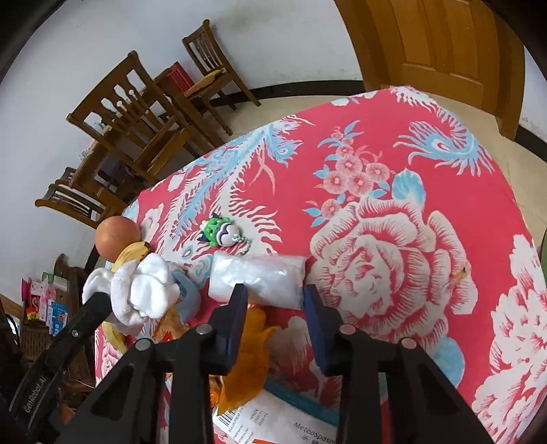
how far away is the spot at 262,119 from the camera in this shot
[metres] Round it. Tell me briefly. Around 1.38 m.
how far away is the spot at 298,389 from the camera in this shot
[metres] Round it. Tell me briefly. Around 0.10 m.
how far away is the spot at 335,247 from the camera in this shot
[metres] Round it. Tell me briefly. Around 0.14 m.
how far away is the spot at 323,148 from the camera in this shot
[metres] Round it. Tell me briefly. Around 0.19 m.
how far away is the spot at 285,341 from the camera in this shot
[metres] Round it. Tell me briefly. Around 0.12 m.
